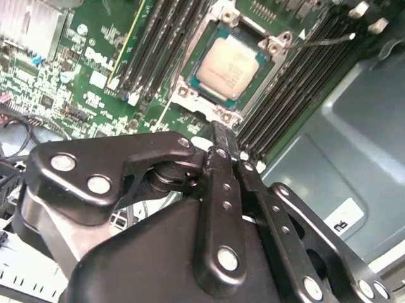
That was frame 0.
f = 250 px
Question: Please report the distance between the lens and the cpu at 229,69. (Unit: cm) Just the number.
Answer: 21.4

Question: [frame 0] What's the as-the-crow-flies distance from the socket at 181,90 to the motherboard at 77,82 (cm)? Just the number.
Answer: 9.9

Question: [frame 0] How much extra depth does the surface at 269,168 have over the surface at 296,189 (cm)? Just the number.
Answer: 5.4

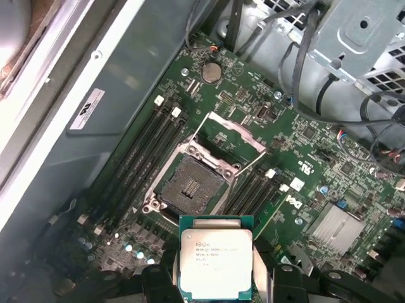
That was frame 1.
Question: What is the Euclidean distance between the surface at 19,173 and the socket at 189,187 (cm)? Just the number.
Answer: 17.2

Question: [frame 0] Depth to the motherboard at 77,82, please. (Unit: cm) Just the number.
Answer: 23.2

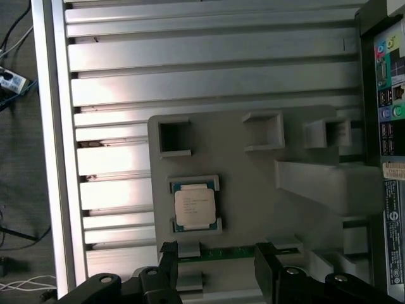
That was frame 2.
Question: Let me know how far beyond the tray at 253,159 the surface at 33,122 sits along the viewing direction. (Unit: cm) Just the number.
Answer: 79.4

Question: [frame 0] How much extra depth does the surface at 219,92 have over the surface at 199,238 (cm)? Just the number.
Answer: 15.6

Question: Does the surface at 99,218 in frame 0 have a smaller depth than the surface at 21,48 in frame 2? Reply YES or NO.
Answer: YES.

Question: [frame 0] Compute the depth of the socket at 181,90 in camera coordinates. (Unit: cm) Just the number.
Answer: 22.8

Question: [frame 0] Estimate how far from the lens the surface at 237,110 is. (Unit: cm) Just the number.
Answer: 23.8

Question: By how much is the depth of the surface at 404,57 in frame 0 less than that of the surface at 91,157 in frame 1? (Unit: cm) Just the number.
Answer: 5.5

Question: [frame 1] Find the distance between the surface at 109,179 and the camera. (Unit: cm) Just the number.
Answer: 27.5

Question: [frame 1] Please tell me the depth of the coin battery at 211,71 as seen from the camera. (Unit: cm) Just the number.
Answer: 26.0

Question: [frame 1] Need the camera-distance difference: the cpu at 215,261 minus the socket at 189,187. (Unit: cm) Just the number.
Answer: -12.9

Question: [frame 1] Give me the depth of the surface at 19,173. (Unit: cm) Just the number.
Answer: 12.2

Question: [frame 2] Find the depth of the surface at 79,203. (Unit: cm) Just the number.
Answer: 28.6

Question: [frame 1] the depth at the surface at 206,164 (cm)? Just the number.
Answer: 27.0

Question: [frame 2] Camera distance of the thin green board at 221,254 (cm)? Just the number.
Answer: 27.4

